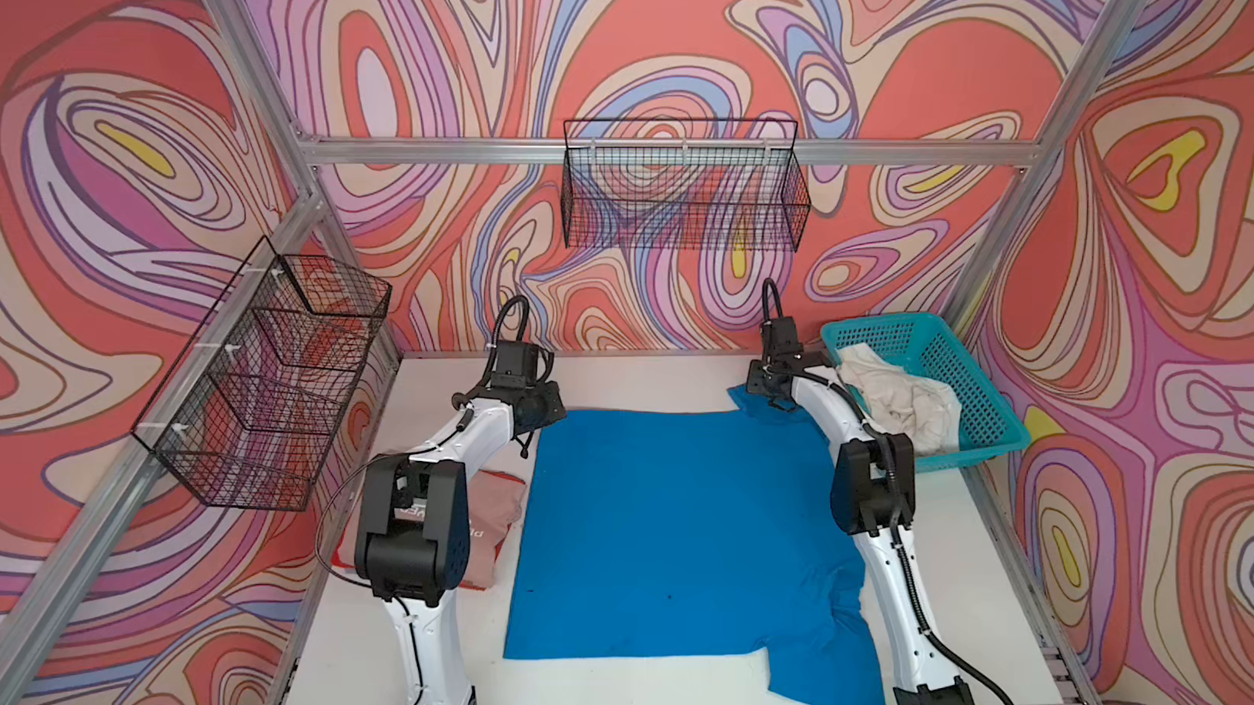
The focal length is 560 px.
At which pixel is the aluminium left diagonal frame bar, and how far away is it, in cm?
(105, 541), 56.4 cm
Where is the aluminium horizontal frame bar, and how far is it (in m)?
(562, 152), 0.895 m
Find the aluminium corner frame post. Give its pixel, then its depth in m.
(343, 234), 1.030 m
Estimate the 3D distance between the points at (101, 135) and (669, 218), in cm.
77.2
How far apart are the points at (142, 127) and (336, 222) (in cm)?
36.4
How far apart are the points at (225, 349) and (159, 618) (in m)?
0.328
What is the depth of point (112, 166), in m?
0.605
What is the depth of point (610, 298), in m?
1.183
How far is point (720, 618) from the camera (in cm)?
85.9
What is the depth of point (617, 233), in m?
1.068
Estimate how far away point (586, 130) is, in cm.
92.7
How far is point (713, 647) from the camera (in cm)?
83.6
